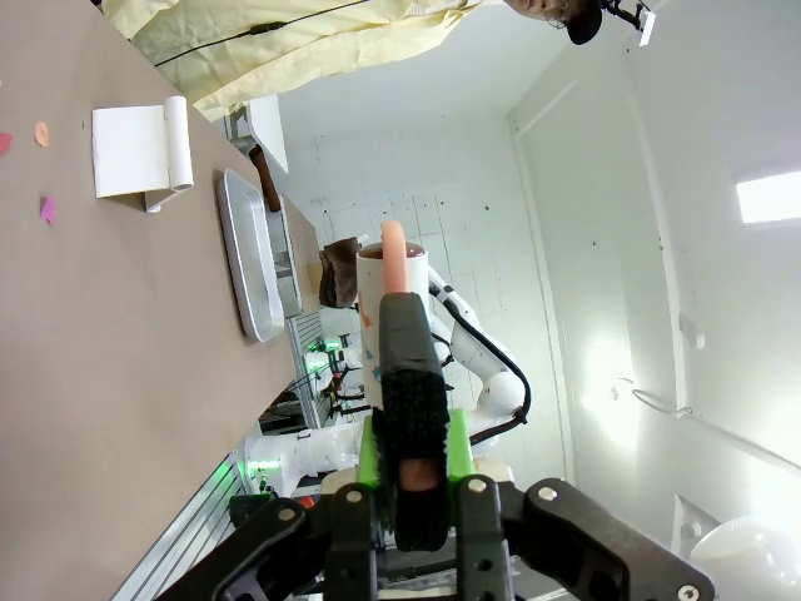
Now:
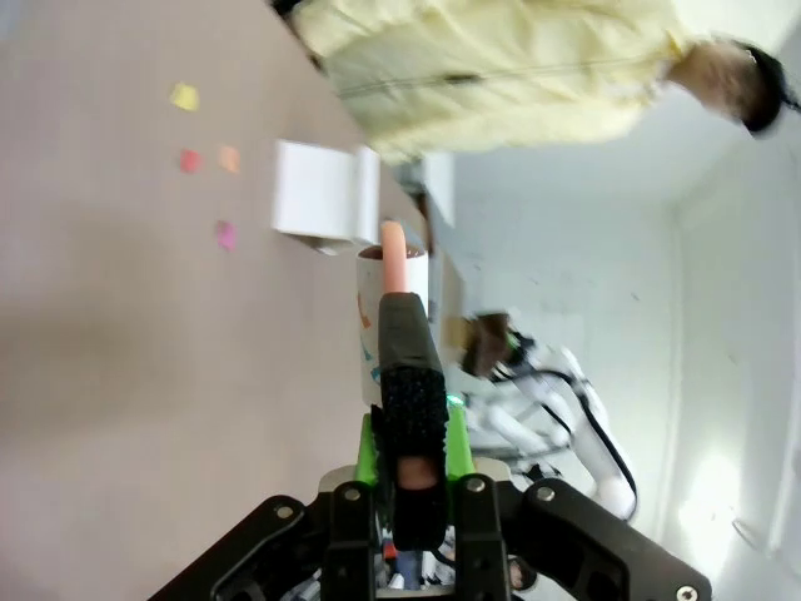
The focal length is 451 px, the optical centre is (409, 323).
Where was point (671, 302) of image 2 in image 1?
[523, 204]
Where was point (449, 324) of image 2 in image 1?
[309, 272]
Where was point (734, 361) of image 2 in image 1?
[597, 246]
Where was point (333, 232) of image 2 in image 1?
[155, 185]
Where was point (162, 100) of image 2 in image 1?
out of view
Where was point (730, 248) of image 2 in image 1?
[572, 141]
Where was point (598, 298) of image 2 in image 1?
[450, 215]
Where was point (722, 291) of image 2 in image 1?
[572, 183]
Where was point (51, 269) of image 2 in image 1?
out of view
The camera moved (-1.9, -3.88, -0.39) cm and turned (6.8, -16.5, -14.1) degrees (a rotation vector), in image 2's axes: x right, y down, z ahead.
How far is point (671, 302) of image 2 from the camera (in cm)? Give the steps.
In image 1: (523, 204)
Lens distortion: too large to triangulate
Estimated depth ≈ 393.9 cm
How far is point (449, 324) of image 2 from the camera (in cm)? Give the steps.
In image 1: (309, 272)
Lens distortion: small
With the camera's turn undone = (309, 272) rotated by (-6.8, 16.5, 14.1) degrees = (448, 320)
Shift in y = 320 - 324 = -4 px, too small to triangulate
Estimated depth ≈ 268.1 cm
